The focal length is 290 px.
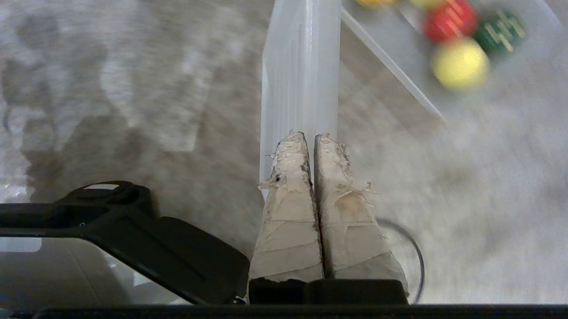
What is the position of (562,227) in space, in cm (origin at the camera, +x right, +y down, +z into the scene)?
(49.3, 11.9, 49.6)

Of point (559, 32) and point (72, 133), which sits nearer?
point (559, 32)

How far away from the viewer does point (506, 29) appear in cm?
37.8

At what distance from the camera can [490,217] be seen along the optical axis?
1.633ft

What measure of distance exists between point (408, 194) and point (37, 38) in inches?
27.27

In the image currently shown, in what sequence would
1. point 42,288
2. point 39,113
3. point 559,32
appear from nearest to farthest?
point 42,288 < point 559,32 < point 39,113

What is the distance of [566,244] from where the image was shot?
50.4 cm

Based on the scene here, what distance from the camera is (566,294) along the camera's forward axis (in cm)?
53.3

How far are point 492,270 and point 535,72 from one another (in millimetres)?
353

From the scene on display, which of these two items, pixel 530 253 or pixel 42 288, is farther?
pixel 530 253

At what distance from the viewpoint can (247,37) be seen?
0.46 m

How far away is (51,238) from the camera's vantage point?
10.87 inches

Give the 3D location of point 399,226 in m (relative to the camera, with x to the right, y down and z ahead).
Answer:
(0.210, 0.119, 0.514)

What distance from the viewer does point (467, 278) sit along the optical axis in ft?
1.74

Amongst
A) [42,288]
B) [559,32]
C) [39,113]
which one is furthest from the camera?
[39,113]

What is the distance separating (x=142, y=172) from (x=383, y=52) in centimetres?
46.9

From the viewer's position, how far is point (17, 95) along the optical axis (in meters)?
0.51

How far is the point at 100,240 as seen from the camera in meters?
0.28

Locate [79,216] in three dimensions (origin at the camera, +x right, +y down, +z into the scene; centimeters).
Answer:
(-24.6, 6.7, 33.9)

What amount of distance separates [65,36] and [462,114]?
26.48 inches

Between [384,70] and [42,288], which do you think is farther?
[384,70]

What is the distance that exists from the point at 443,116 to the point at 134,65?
0.52 meters

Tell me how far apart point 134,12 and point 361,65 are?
378mm
